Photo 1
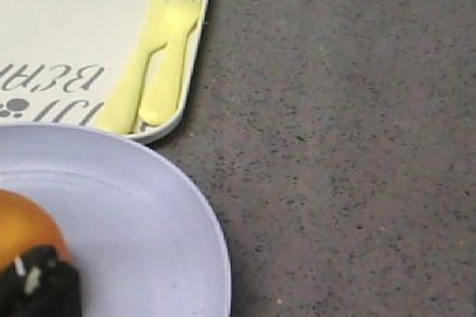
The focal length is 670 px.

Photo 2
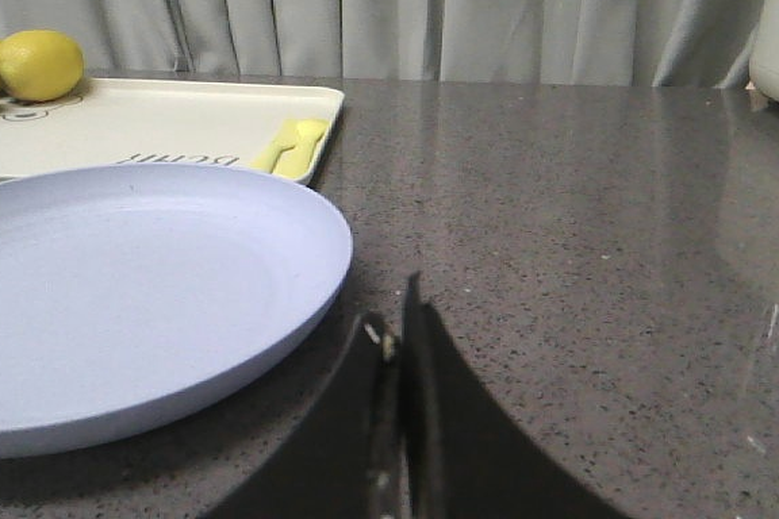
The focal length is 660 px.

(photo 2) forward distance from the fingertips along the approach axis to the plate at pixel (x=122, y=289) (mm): 181
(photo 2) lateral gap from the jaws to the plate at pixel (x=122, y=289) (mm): left: 130
